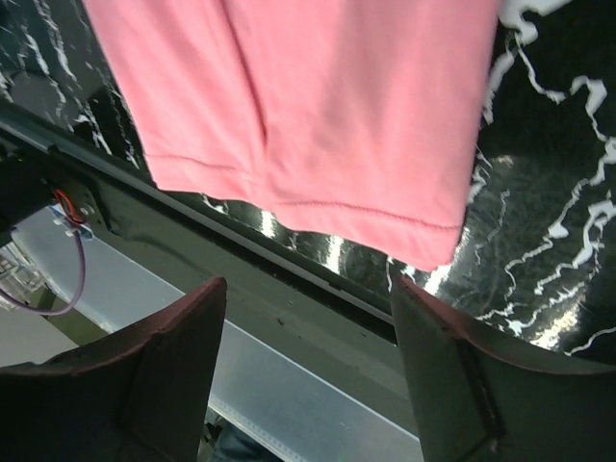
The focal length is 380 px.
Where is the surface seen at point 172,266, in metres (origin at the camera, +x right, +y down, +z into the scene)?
(-0.147, 0.033, 0.398)

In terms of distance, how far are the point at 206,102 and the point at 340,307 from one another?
17.3cm

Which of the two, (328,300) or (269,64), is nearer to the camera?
(269,64)

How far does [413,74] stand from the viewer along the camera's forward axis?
0.150m

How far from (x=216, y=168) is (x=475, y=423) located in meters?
0.211

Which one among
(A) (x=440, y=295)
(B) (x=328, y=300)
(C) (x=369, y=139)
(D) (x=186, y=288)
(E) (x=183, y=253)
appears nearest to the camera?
(C) (x=369, y=139)

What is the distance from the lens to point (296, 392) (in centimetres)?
44.3

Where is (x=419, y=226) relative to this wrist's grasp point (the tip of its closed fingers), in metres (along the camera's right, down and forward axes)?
(0.055, -0.024, 0.038)

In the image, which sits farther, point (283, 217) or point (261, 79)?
point (283, 217)

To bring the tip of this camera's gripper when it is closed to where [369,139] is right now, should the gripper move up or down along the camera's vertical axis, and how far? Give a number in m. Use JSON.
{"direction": "up", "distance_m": 0.064}

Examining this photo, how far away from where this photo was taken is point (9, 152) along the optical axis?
432 mm

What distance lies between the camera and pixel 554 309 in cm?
18.7

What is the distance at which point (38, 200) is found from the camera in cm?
40.5

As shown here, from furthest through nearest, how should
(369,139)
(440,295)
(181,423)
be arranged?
1. (440,295)
2. (369,139)
3. (181,423)

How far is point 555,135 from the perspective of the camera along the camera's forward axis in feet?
0.457

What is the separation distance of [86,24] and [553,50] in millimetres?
263

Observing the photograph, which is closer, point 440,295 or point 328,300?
point 440,295

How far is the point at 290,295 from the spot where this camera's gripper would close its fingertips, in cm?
16.8

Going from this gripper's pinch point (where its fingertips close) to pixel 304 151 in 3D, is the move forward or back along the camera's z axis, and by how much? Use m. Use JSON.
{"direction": "forward", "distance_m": 0.044}

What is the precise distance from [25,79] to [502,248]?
0.400m

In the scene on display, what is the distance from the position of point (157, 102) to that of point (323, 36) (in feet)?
0.424

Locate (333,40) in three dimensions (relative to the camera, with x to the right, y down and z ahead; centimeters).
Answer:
(0.9, -8.1, 15.7)

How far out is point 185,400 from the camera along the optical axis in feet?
0.335

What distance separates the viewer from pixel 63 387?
0.053m

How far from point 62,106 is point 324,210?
0.874 ft

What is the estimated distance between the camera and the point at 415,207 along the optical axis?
0.185m

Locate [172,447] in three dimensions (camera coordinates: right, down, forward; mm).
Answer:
(-35, 53, 94)
